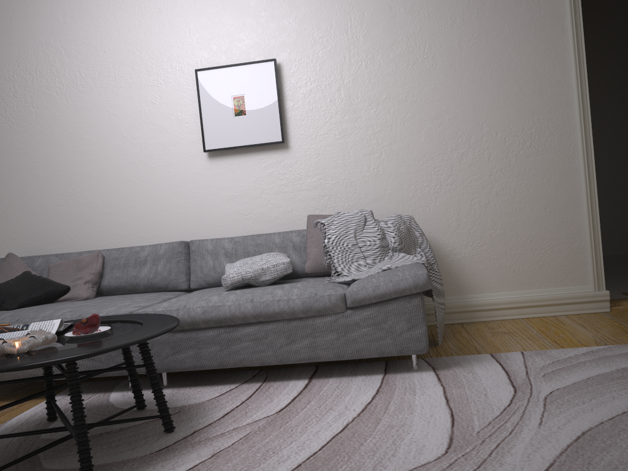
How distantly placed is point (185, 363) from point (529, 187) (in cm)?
242

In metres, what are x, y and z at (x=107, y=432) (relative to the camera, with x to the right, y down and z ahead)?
(-0.94, 0.81, 2.23)

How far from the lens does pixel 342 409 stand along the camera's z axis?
2225mm

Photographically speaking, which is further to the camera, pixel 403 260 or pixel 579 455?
pixel 403 260

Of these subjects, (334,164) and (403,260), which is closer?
(403,260)

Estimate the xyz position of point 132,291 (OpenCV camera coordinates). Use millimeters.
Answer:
(-1330, 364, 3562)

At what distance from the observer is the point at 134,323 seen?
2.32 m

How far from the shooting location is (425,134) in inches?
145

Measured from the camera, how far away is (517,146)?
3606mm

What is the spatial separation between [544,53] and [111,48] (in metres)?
3.01

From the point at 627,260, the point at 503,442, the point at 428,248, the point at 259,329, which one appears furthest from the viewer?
the point at 627,260

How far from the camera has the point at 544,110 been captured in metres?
3.58

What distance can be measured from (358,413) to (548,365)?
98cm

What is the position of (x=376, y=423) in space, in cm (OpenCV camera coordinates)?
(15, 70, 204)

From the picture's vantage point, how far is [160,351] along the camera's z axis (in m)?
2.74

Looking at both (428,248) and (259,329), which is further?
(428,248)

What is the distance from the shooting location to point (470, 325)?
357 centimetres

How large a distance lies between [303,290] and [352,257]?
1.81 ft

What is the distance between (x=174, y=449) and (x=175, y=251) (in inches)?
69.1

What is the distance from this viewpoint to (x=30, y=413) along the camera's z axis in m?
2.60

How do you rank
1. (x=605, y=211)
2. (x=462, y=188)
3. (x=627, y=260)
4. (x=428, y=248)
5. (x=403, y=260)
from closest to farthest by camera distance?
(x=403, y=260)
(x=428, y=248)
(x=462, y=188)
(x=627, y=260)
(x=605, y=211)

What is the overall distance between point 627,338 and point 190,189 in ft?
9.54

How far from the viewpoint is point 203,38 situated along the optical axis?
3.82 metres
